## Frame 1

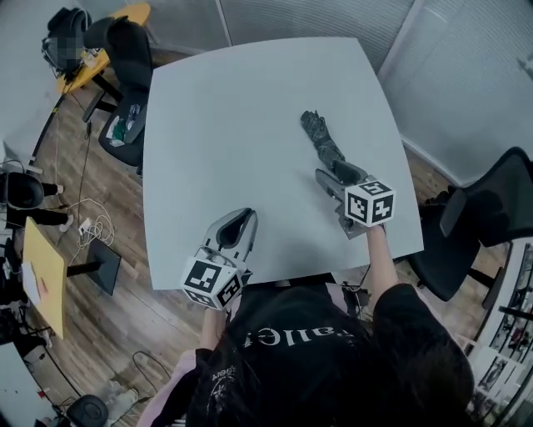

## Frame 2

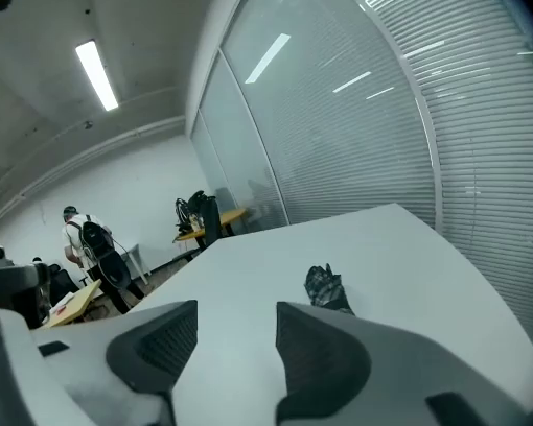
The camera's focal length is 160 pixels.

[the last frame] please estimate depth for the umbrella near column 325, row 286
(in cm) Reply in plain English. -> Somewhere near 25.3 cm.
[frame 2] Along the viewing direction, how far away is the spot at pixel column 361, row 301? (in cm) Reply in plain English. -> It's about 26.4 cm away.
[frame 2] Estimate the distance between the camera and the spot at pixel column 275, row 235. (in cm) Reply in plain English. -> The camera is 71.6 cm from the spot at pixel column 275, row 235.
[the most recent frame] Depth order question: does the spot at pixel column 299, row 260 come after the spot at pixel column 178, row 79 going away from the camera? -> no
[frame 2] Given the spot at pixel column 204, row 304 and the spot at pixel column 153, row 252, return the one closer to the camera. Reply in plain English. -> The spot at pixel column 204, row 304 is closest.
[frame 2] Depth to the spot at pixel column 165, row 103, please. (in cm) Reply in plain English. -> I'd say 220.0 cm.
